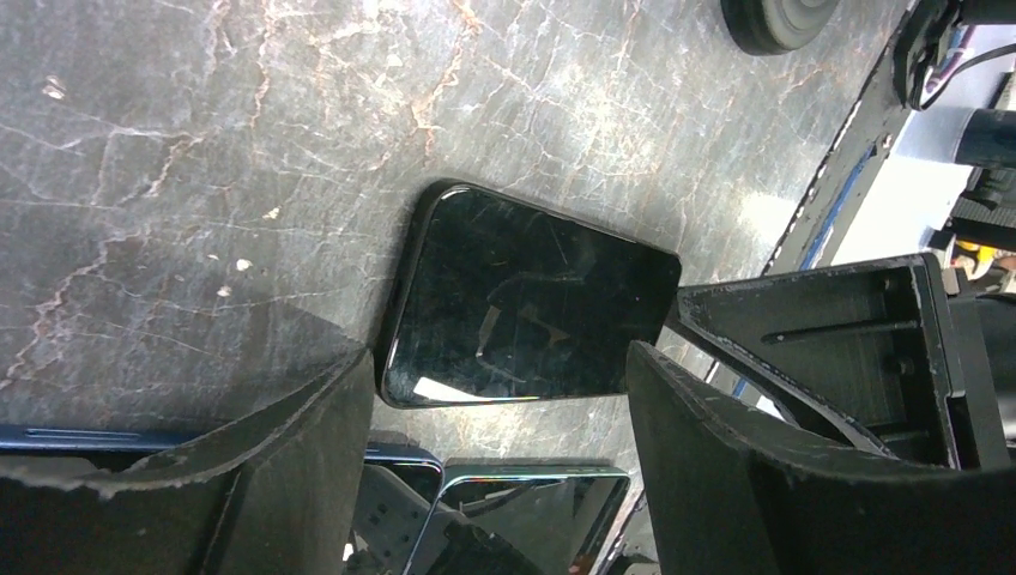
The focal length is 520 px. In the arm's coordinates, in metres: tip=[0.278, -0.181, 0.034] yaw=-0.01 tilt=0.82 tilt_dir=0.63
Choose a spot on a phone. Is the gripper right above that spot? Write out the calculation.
Phone: pixel (527, 292)
Where the gripper would land: (466, 327)
Gap right in the picture ≈ 0.025 m
Gap up in the picture ≈ 0.004 m
Picture right, in the arm's axes = (cos(yaw), sin(yaw)) = (cos(-0.01), sin(-0.01)) = (1.000, -0.010)
Picture up, in the arm's axes = (-sin(yaw), cos(yaw)) = (0.010, 1.000)
Move = gap right × picture right + gap up × picture up = 0.025 × (1.000, -0.010) + 0.004 × (0.010, 1.000) = (0.025, 0.004) m
Goal = tip + move = (0.278, -0.181) + (0.025, 0.004) = (0.303, -0.177) m
Length of the move = √(0.025² + 0.004²) = 0.025 m
Lined up (within 0.02 m)? 0.025 ≥ 0.02, so no
